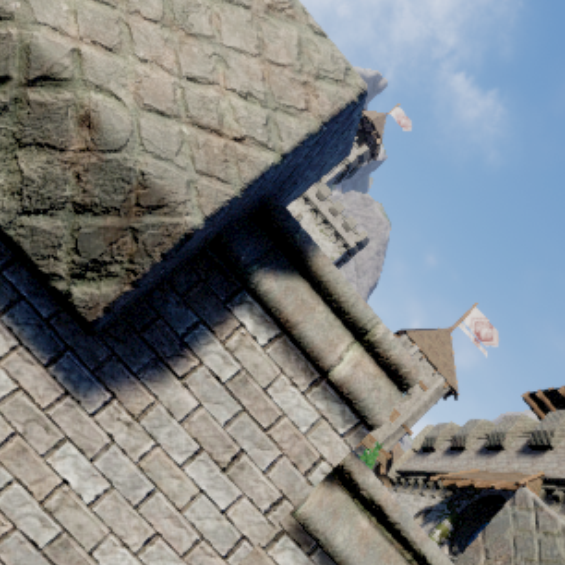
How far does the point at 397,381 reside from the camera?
3.40 m

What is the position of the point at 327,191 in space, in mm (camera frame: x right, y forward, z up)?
(5727, 79346, 10780)

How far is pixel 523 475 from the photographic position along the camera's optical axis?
21.5m

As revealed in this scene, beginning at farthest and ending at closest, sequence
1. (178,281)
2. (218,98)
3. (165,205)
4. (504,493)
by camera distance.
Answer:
1. (504,493)
2. (178,281)
3. (218,98)
4. (165,205)

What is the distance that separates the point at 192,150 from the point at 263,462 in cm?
156

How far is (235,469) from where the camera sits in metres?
2.96

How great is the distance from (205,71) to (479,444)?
2752cm

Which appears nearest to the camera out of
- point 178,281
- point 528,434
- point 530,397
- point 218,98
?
point 218,98

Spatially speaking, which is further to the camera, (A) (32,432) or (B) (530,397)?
(B) (530,397)

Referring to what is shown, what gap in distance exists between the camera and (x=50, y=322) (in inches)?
116

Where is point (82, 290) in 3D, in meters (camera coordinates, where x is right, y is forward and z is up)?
(-0.91, 2.73, -0.06)

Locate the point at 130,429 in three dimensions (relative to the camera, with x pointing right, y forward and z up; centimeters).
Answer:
(-77, 289, -75)

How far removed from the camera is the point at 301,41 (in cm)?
314

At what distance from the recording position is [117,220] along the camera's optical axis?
2743 mm

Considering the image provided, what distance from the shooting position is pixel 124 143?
276cm

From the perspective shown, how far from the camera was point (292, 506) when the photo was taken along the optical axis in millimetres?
2978

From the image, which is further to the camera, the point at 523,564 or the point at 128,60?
the point at 523,564

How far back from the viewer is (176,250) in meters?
2.76

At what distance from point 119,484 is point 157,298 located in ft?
3.20

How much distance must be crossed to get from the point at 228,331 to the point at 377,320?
884 mm

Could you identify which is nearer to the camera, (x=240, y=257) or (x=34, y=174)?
(x=34, y=174)

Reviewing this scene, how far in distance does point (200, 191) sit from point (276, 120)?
52 cm

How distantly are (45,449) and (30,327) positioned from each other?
0.60m
